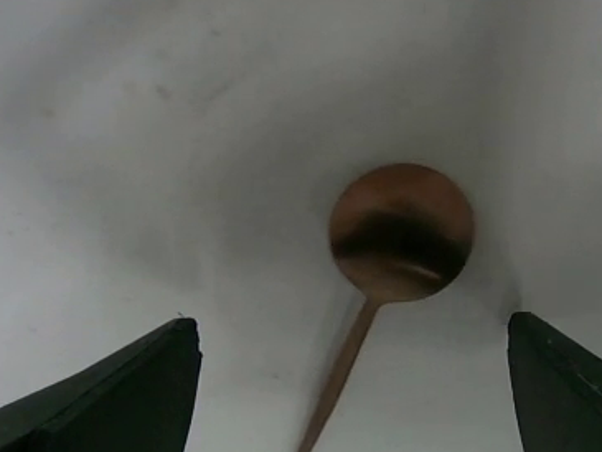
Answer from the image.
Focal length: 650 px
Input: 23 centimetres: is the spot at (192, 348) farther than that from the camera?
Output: No
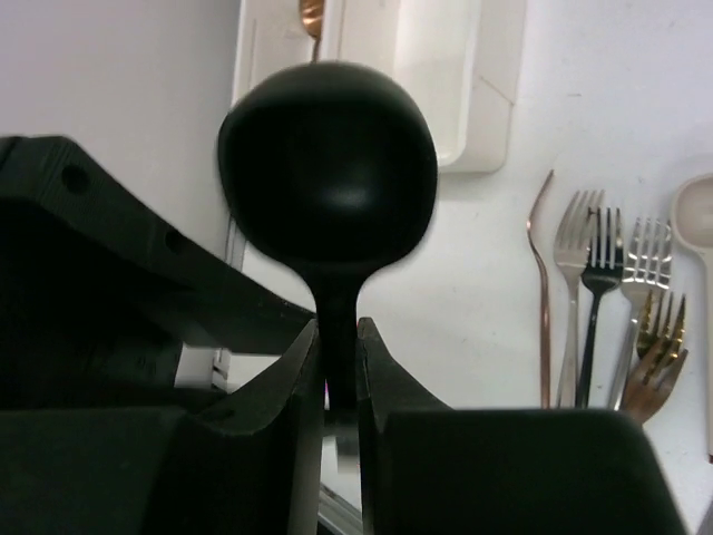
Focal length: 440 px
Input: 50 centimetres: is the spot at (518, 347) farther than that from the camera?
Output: No
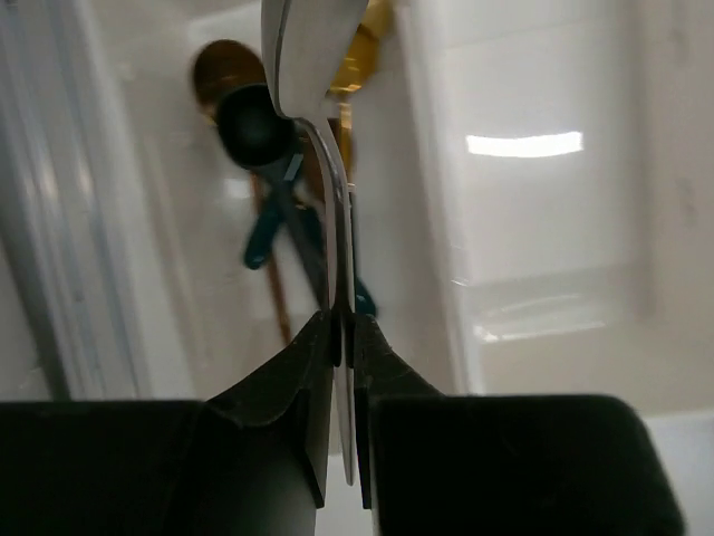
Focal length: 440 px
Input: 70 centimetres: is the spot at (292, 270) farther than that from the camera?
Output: No
